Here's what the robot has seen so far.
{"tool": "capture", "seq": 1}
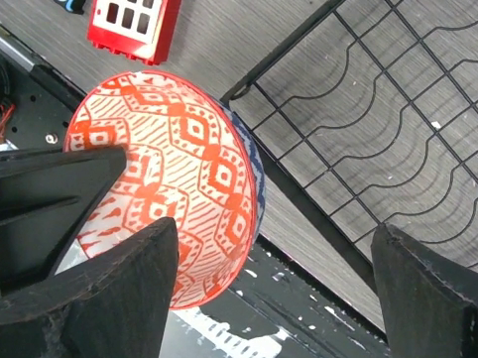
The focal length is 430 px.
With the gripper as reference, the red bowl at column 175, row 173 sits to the left.
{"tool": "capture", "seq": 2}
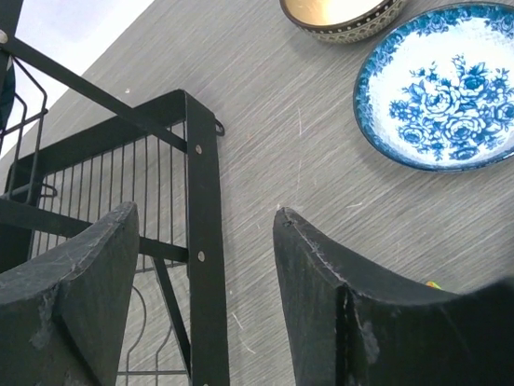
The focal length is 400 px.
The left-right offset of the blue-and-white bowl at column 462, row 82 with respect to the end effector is 7.3 inches to the right.
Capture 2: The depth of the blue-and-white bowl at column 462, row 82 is 11.4 inches.
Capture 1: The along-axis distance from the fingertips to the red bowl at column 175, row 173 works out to 3.1 inches.
